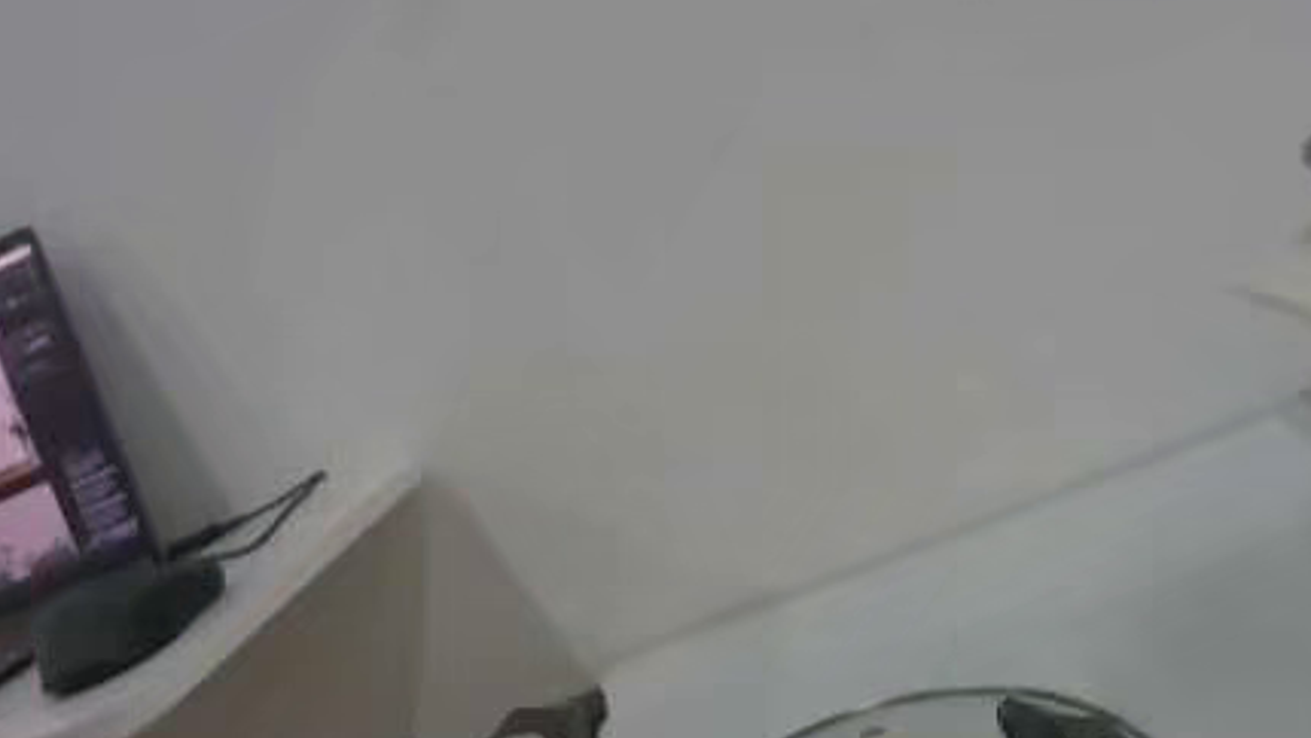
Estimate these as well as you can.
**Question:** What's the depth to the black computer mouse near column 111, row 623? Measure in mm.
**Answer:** 465 mm

